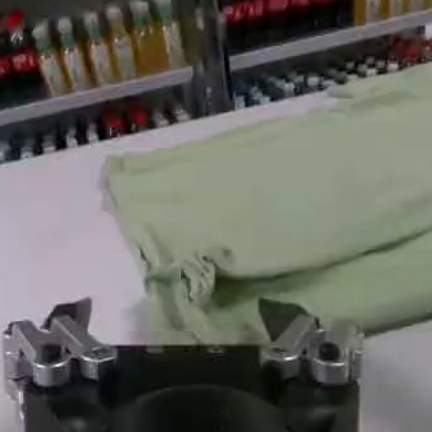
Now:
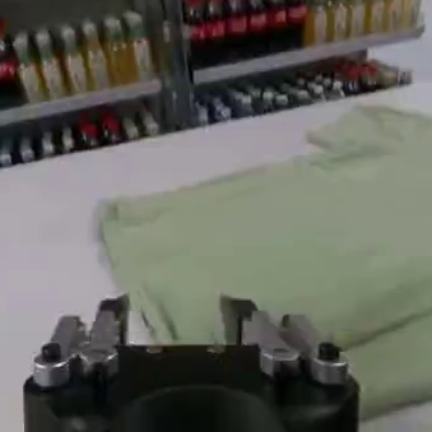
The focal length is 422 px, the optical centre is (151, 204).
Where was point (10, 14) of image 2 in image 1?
[31, 3]
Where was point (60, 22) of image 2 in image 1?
[83, 8]
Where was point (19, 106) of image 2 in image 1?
[41, 100]
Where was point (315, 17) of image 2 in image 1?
out of view
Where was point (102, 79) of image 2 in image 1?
[129, 68]
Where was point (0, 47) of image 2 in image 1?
[19, 37]
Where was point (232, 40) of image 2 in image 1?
[272, 19]
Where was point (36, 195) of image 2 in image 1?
[43, 192]
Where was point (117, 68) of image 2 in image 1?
[145, 55]
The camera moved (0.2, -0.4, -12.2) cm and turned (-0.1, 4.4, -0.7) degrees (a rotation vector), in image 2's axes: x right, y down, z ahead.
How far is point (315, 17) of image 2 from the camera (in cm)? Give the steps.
Match in image 1: out of view, so can't triangulate
Depth ≈ 141.7 cm
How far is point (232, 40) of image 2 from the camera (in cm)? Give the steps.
Match in image 1: (272, 19)
Lens distortion: small
Without the rotation = (272, 19) rotated by (0.1, -4.4, 0.7) degrees = (240, 23)
Shift in y = 23 − 40 = -17 px
Pixels from centre = 23 − 204 = -181 px
Depth = (focal length × move down − pixels from centre × move ahead) ÷ shift = (422 × (-0.4) − (-181) × (-12.2)) ÷ (-17) = (-168.8 − 2208.2) ÷ (-17) = -2377 ÷ (-17) = 139.8 cm
